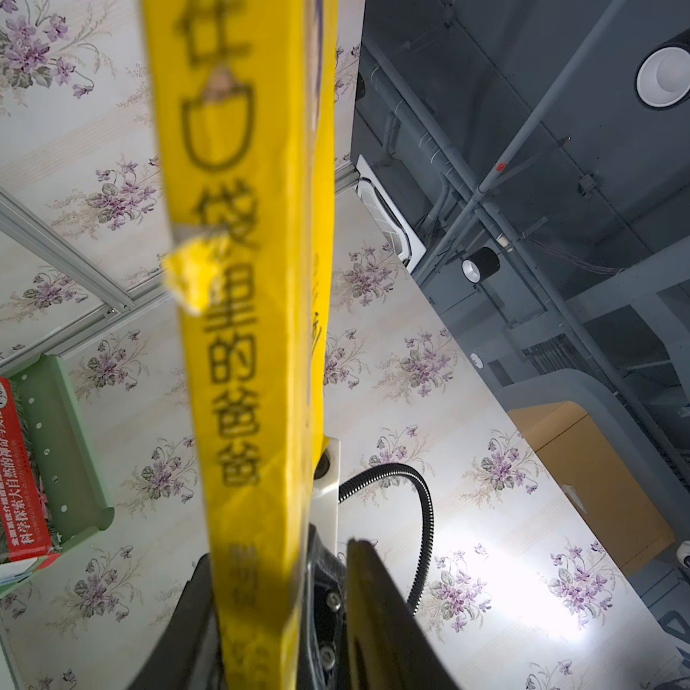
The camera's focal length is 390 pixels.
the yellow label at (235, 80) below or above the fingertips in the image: above
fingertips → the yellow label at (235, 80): 94 millimeters
